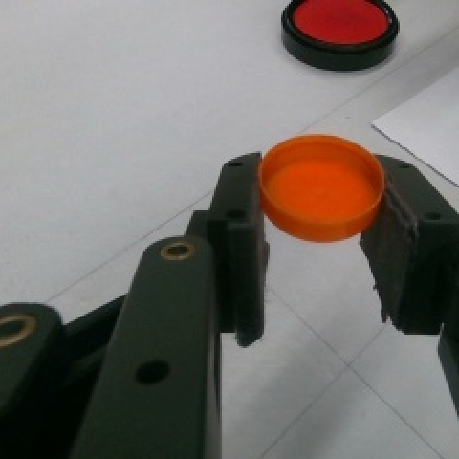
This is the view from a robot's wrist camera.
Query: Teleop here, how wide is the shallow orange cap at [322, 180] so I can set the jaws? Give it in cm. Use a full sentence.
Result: The shallow orange cap at [322, 180] is roughly 2.5 cm across.
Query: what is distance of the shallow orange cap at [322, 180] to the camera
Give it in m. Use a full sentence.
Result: Looking through the camera, the shallow orange cap at [322, 180] is about 0.085 m away.
